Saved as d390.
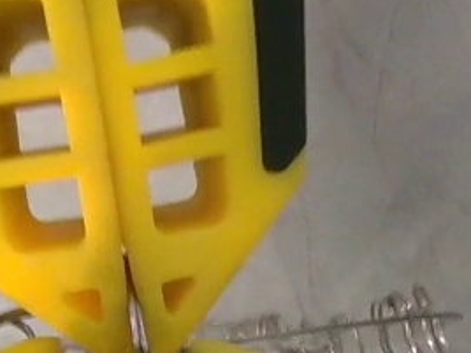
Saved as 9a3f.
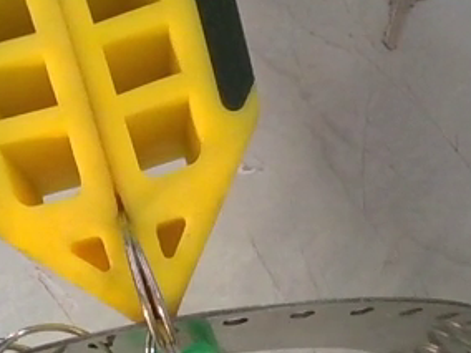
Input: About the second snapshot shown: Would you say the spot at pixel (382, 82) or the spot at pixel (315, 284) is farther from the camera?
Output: the spot at pixel (382, 82)
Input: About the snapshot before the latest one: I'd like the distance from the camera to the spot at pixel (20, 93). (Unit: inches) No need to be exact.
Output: ~3 inches
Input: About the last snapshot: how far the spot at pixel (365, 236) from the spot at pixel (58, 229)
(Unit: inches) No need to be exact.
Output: ~8 inches
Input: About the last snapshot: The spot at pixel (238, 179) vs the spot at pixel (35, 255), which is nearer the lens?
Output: the spot at pixel (35, 255)
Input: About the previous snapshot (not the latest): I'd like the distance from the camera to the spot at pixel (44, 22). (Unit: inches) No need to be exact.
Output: ~3 inches
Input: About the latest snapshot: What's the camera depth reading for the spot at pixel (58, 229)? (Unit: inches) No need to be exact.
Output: ~4 inches
